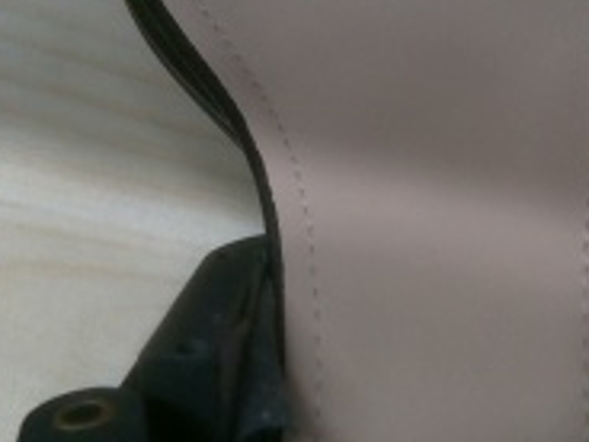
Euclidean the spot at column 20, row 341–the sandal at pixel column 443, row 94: 10.4 centimeters
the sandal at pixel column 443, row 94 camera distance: 7.8 centimeters
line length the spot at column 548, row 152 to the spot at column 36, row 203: 10.5 centimeters
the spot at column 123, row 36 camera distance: 14.3 centimeters
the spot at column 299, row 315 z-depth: 8.2 centimeters
